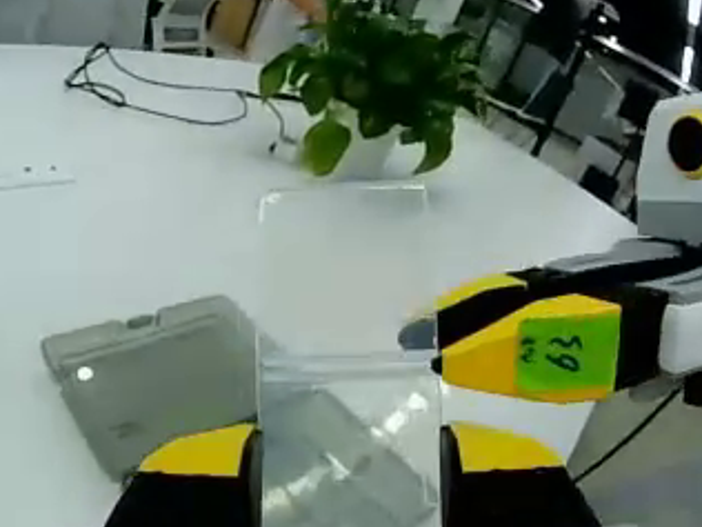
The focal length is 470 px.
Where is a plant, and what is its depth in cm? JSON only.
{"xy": [383, 74], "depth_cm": 63.2}
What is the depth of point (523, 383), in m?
0.108
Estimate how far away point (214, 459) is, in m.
0.085
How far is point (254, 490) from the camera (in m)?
0.084
